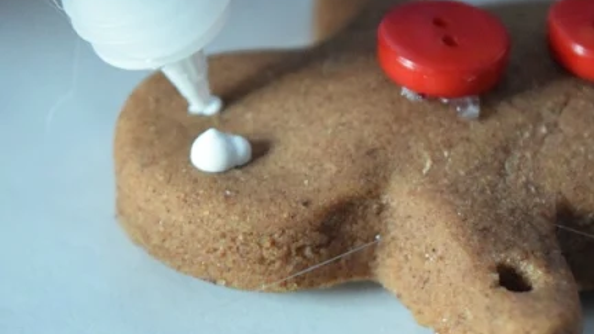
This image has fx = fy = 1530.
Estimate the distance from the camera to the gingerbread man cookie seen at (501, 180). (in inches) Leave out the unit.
6.2
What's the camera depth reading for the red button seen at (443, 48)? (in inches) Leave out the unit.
6.4
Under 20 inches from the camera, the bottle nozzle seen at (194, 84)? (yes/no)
Yes.
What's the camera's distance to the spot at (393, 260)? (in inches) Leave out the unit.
6.3
